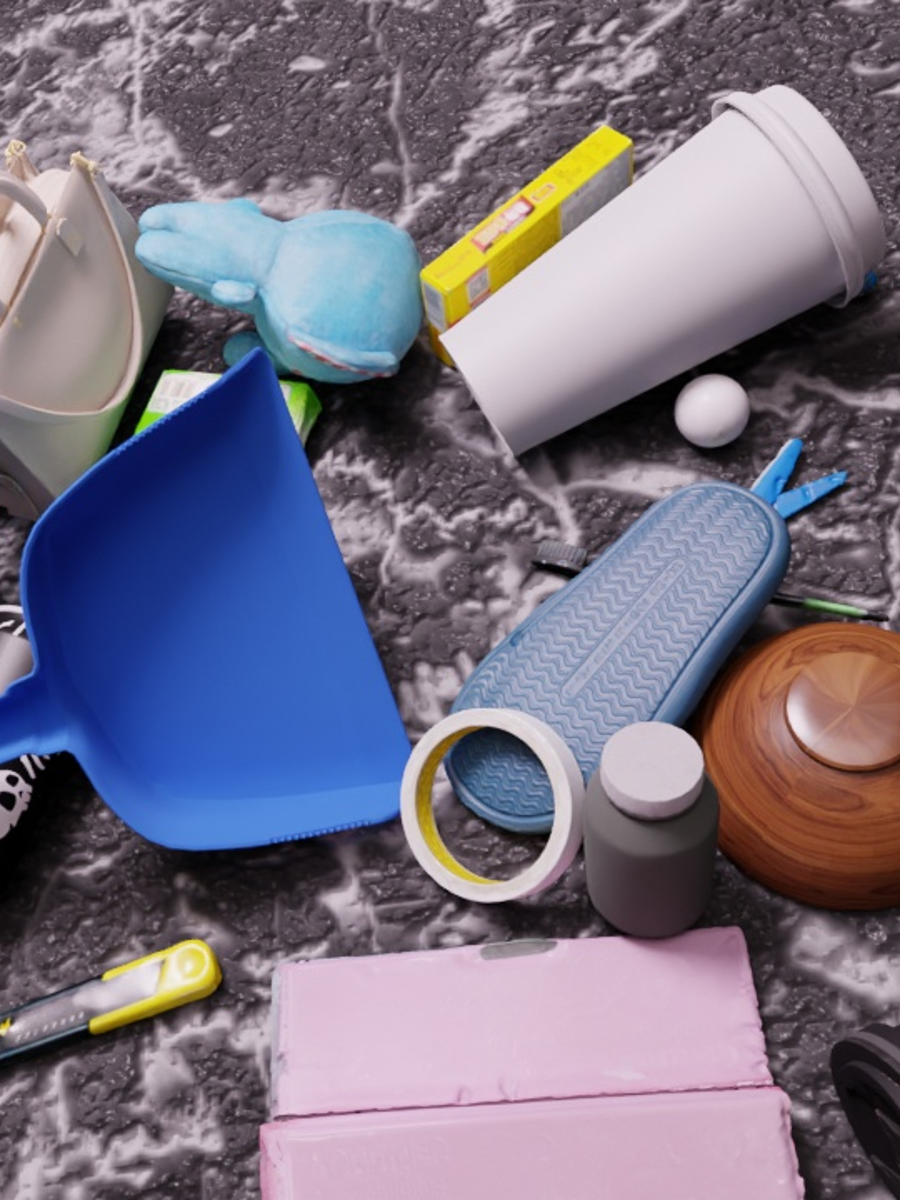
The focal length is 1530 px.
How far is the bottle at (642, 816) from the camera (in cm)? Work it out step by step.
Edge pixels: (651, 720), (651, 939)
True size across the view ~ 10.0 cm
Size in the image = 939 - 720 = 219 px
Depth = focal length * true size / size in the image = 1530 * 10.0 / 219 = 69.9 cm
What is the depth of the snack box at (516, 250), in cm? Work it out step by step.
Edge pixels: (623, 133), (427, 334)
True size across the view ~ 16.8 cm
Size in the image = sqrt((623 - 427)**2 + (334 - 133)**2) = 281 px
Depth = focal length * true size / size in the image = 1530 * 16.8 / 281 = 91.5 cm
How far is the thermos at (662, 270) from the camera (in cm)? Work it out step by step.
Edge pixels: (451, 365), (856, 163)
True size across the view ~ 25.1 cm
Size in the image = sqrt((856 - 451)**2 + (365 - 163)**2) = 453 px
Depth = focal length * true size / size in the image = 1530 * 25.1 / 453 = 84.8 cm
